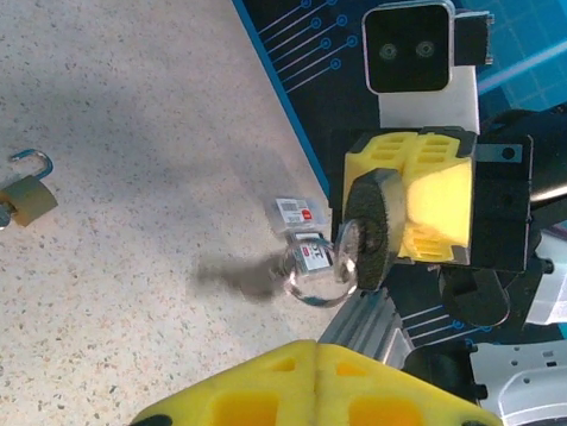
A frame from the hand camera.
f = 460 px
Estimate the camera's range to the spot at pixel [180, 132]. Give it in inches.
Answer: 17.9in.
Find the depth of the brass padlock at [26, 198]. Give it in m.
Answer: 0.275m.
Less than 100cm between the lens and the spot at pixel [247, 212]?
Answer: Yes.
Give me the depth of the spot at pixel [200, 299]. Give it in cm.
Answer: 38.2cm.
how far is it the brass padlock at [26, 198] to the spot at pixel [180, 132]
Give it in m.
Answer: 0.198m.
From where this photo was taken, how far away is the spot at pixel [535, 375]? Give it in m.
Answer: 0.388m.
